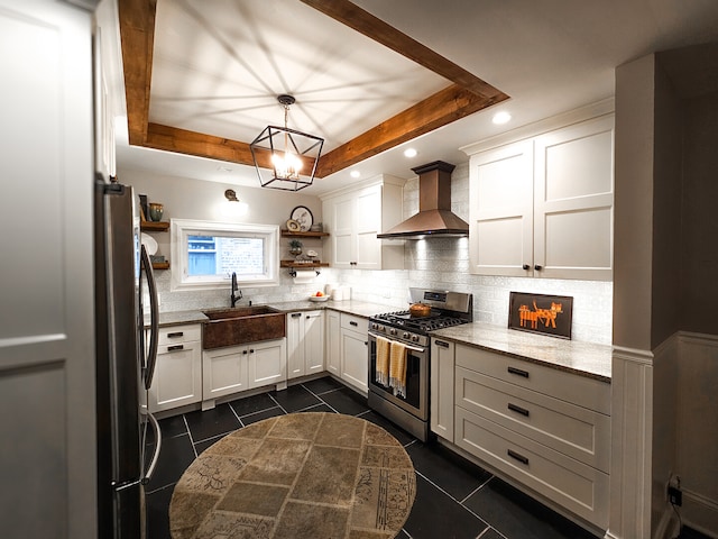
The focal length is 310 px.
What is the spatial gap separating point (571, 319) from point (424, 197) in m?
1.64

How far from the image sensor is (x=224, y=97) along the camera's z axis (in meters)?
2.14

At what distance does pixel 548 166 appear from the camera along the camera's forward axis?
6.88ft

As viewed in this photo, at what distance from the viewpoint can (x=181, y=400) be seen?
2996 millimetres

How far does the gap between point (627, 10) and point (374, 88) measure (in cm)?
127

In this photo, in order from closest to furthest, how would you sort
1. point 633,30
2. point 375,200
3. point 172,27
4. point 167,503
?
1. point 633,30
2. point 172,27
3. point 167,503
4. point 375,200

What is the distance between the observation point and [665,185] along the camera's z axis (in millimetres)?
1624

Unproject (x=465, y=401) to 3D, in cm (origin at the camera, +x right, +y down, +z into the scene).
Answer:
(78, 97, 231)

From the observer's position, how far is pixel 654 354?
1498 millimetres

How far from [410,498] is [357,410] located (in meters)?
1.78

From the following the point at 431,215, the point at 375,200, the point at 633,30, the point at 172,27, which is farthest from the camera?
the point at 375,200

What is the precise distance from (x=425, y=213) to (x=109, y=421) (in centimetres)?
271

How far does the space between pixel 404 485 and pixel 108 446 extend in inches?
47.2

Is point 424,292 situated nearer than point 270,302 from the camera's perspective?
Yes

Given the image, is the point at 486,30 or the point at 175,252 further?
the point at 175,252

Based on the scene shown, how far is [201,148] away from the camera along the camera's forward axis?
108 inches

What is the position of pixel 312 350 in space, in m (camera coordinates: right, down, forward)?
(-0.56, 0.99, 3.81)

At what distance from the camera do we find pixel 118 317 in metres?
1.03

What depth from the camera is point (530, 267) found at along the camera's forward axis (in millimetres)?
2207

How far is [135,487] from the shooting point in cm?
109

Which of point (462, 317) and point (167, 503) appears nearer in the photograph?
point (167, 503)

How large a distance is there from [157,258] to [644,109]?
13.2ft

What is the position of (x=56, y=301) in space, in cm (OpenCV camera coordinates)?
(-87, 9, 90)
